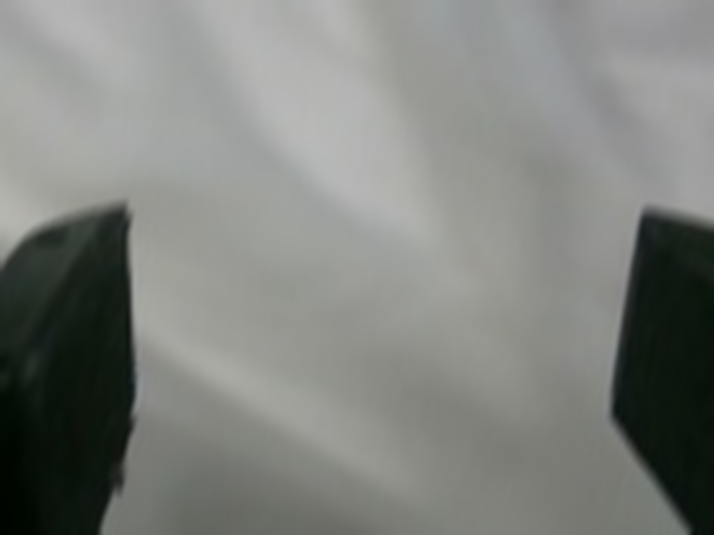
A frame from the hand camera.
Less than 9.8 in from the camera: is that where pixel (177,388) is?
yes
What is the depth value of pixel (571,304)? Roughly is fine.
about 8 in
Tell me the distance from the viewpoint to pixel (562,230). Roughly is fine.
about 9 in
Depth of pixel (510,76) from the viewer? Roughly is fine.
about 10 in
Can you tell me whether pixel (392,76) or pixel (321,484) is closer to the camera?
pixel (321,484)
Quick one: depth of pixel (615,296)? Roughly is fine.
about 8 in
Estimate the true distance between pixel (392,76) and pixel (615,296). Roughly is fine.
about 3 in
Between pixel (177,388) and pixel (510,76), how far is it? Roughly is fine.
about 5 in
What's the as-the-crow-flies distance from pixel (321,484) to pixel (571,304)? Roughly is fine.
about 3 in
